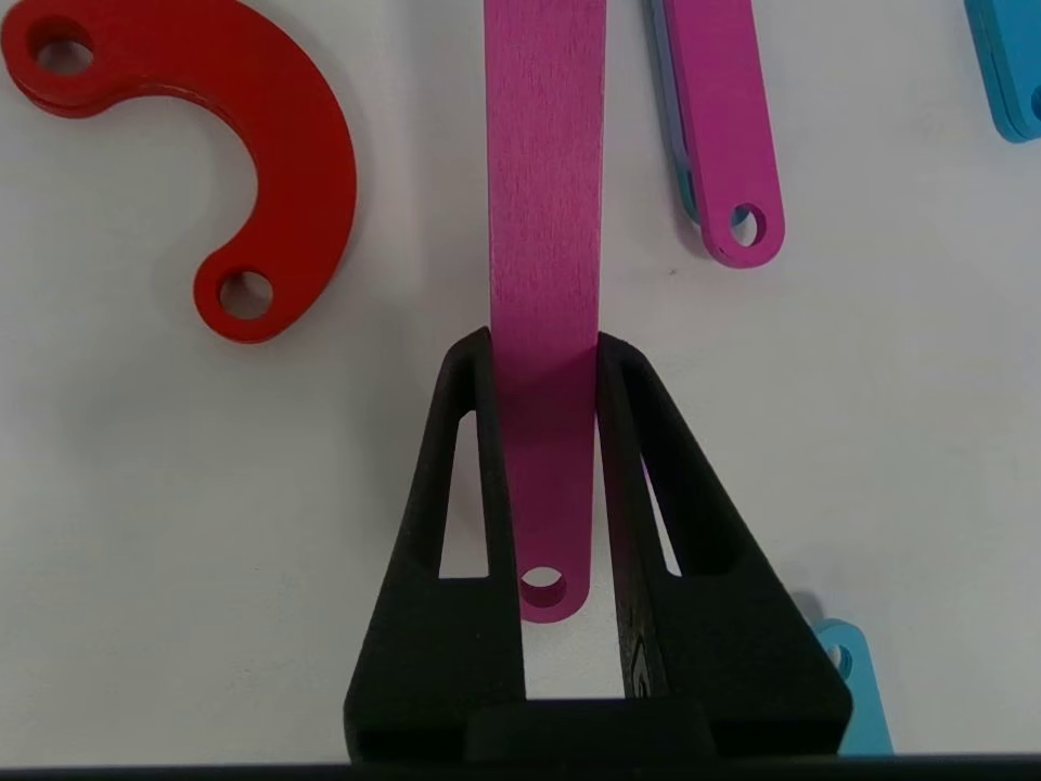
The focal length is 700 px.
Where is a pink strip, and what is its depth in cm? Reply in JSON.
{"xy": [542, 34], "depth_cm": 9.9}
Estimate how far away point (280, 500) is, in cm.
13.6
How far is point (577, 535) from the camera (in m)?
0.126
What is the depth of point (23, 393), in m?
0.124
